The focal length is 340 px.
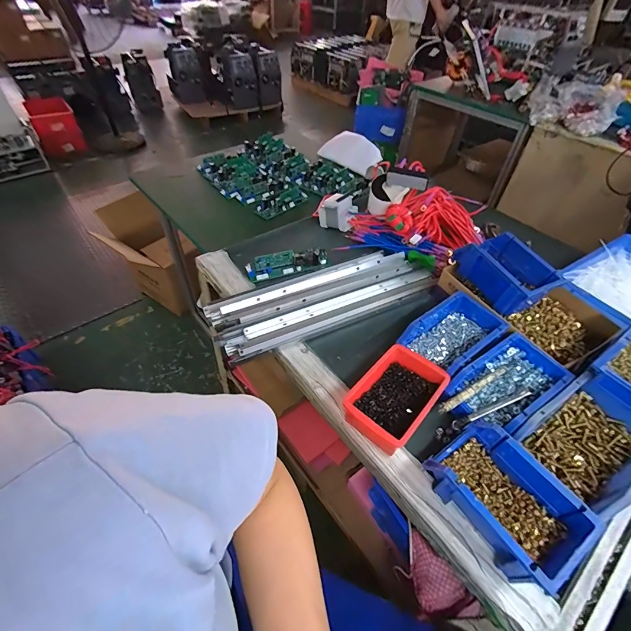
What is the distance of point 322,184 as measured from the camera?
1093mm

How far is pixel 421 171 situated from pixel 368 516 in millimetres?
751

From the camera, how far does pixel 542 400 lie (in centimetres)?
45.9

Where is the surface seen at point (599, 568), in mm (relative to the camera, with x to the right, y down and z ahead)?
(352, 312, 419)

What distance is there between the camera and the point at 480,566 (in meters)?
0.393

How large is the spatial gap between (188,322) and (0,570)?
1559 mm

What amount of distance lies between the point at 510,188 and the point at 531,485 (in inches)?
64.13

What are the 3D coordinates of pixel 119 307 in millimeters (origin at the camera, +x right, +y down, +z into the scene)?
(-978, -40, 1692)

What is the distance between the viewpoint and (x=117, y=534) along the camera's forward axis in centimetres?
13.3

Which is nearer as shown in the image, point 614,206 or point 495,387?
point 495,387

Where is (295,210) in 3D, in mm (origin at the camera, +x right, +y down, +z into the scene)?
(-61, -316, 1021)

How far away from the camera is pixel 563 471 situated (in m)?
0.441

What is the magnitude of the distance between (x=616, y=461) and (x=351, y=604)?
42.8cm

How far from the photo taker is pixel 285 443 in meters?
0.857

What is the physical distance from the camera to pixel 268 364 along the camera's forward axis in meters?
1.053

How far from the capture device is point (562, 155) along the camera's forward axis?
140.0cm

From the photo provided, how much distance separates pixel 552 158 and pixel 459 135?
1074 millimetres

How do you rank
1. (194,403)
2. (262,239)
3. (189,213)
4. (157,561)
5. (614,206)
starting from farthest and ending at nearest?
(614,206) → (189,213) → (262,239) → (194,403) → (157,561)

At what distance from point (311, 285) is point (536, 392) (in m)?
0.409

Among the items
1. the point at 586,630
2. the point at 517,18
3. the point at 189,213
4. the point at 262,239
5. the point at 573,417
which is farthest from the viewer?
the point at 517,18

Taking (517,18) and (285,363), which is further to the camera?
(517,18)

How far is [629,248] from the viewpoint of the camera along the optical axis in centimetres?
73.9

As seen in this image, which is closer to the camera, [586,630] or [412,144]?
[586,630]
